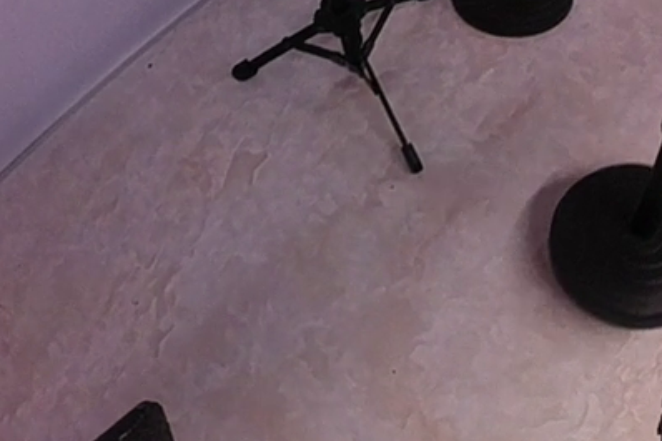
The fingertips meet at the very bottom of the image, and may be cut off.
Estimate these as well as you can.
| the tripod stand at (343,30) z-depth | 43.1 centimeters |
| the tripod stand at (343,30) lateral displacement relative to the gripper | Left by 5.0 centimeters |
